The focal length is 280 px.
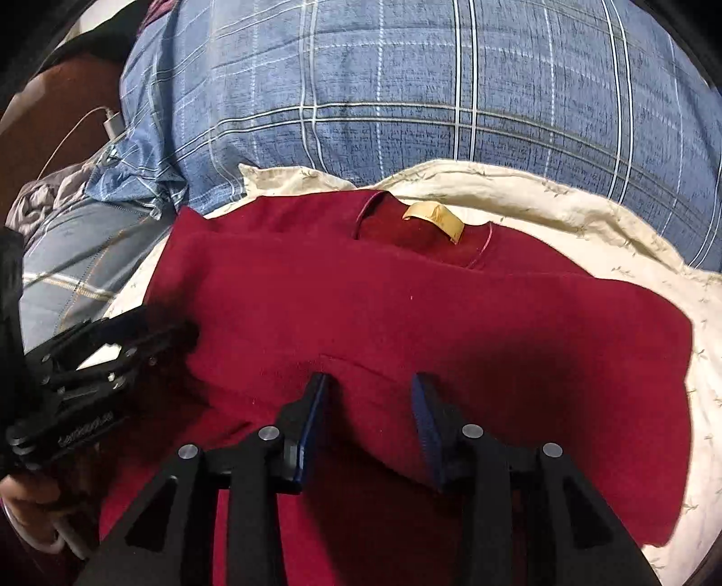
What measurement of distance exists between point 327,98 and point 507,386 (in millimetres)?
284

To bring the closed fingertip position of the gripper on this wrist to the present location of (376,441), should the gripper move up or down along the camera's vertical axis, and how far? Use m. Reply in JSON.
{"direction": "down", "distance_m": 0.021}

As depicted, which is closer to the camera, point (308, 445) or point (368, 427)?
point (308, 445)

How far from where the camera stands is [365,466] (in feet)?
0.347

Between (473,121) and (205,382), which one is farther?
(473,121)

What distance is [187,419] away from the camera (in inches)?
4.85

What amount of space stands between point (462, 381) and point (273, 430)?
0.081 meters

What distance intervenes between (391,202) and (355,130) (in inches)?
3.67

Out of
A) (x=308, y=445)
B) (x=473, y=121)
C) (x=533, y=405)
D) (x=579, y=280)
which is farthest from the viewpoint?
(x=473, y=121)

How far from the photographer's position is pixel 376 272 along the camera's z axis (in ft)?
0.487

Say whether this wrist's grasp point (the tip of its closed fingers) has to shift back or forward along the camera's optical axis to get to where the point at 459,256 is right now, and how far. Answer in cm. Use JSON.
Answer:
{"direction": "forward", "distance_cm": 4.6}

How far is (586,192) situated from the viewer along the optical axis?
0.180 meters

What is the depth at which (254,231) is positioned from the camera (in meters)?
0.213

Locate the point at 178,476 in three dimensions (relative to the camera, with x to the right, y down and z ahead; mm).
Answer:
(-52, 48, 53)

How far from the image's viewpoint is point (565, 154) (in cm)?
17.0

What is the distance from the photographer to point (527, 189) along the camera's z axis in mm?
195

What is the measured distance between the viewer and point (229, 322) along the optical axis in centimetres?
14.7

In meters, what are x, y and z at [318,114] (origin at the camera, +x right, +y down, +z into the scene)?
(-0.047, -0.194, 0.227)

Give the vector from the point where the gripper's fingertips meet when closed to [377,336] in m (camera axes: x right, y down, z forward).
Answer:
(0.004, -0.022, 0.002)

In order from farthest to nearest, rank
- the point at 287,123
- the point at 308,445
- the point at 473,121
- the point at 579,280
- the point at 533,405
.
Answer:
the point at 287,123 > the point at 473,121 > the point at 579,280 > the point at 533,405 > the point at 308,445

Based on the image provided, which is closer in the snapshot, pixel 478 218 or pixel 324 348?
pixel 324 348

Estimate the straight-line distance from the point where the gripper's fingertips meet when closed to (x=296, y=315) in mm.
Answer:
50

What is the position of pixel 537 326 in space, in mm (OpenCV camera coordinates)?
(84, 10, 116)

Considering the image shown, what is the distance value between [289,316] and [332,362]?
1.41 inches

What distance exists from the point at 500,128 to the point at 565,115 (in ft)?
0.222

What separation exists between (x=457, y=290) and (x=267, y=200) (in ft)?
0.642

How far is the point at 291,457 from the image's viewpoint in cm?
7.0
